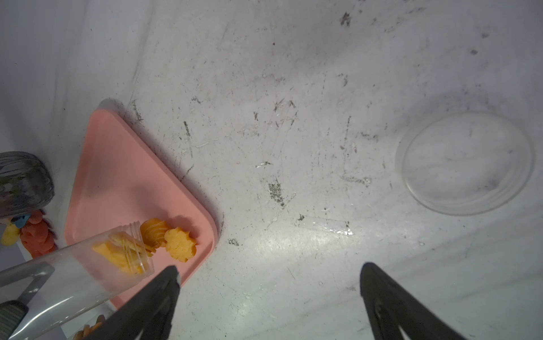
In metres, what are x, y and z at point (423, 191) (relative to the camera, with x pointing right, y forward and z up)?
(0.119, 0.145, -0.019)

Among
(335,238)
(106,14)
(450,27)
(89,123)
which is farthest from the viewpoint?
(89,123)

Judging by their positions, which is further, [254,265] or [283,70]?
[254,265]

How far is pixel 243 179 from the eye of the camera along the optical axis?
0.20 meters

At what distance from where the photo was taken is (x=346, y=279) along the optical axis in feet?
0.61

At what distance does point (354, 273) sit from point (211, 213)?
16.2 centimetres

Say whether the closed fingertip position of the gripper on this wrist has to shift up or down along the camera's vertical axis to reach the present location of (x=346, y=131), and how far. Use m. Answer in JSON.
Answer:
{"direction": "up", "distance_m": 0.076}

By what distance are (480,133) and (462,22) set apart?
0.07 m

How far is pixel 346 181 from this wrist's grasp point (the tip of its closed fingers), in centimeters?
10.3

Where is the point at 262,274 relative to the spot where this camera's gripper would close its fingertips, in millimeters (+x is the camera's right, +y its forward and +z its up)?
(-8, 126, -68)

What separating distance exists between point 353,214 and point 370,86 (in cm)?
9.8

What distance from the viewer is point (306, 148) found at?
6.66 inches

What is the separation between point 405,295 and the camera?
71mm

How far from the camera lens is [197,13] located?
17.4cm

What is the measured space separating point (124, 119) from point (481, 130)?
1.133 ft

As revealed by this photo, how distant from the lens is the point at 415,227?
0.15 metres

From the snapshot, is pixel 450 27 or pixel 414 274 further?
pixel 414 274

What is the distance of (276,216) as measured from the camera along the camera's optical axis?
0.20 m

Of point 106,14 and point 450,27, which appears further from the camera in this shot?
point 106,14

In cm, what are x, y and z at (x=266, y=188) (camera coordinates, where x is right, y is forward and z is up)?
(-0.2, 19.2, -2.1)

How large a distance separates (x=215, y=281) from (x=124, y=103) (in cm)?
24.1

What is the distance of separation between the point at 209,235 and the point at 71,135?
265mm

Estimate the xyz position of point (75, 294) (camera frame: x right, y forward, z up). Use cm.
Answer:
(-20.1, 19.8, -12.5)

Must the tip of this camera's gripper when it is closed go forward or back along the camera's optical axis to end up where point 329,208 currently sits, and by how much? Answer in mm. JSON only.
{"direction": "forward", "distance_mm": 79}

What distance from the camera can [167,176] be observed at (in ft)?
0.71

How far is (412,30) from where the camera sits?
0.13m

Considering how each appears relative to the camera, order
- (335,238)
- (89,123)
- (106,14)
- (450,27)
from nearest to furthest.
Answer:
(450,27) → (335,238) → (106,14) → (89,123)
